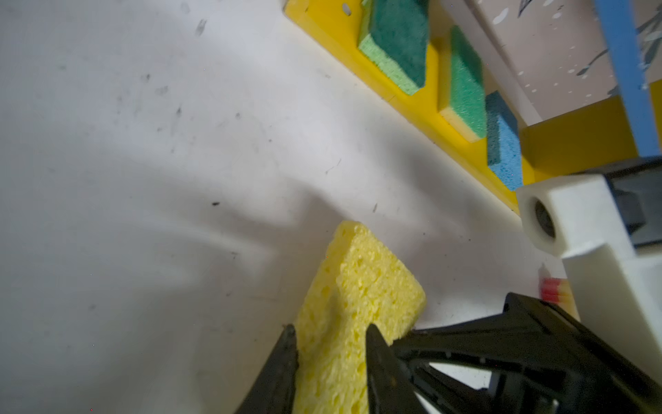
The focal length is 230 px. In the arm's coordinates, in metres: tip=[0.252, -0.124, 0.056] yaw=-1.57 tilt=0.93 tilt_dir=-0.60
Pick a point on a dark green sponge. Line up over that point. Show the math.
Dark green sponge: at (397, 40)
Going straight down, the gripper lands at: (321, 330)
Error right in the image ≈ 0.077 m
Error up in the image ≈ 0.195 m
Image right, in the arm's axes = (cos(yaw), sin(yaw)) = (cos(-1.57), sin(-1.57)) = (0.001, -1.000)
Image up, in the arm's axes = (-sin(yaw), cos(yaw)) = (1.000, 0.001)
Move = error right × image right + error up × image up = 0.077 × (0.001, -1.000) + 0.195 × (1.000, 0.001) = (0.195, -0.077) m
Target = tip + move = (0.252, -0.124) + (0.195, -0.077) = (0.447, -0.201) m
Length of the move = √(0.195² + (-0.077)²) = 0.210 m
Lined up already (within 0.02 m)? 0.210 ≥ 0.02, so no
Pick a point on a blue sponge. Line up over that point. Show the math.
Blue sponge: at (502, 140)
Going straight down, the gripper lands at: (321, 330)
Error right in the image ≈ 0.304 m
Error up in the image ≈ 0.180 m
Image right, in the arm's axes = (cos(yaw), sin(yaw)) = (cos(-1.57), sin(-1.57)) = (0.001, -1.000)
Image up, in the arm's axes = (-sin(yaw), cos(yaw)) = (1.000, 0.001)
Move = error right × image right + error up × image up = 0.304 × (0.001, -1.000) + 0.180 × (1.000, 0.001) = (0.180, -0.304) m
Target = tip + move = (0.252, -0.124) + (0.180, -0.304) = (0.432, -0.428) m
Length of the move = √(0.180² + (-0.304)²) = 0.353 m
Lined up already (within 0.02 m)? 0.353 ≥ 0.02, so no
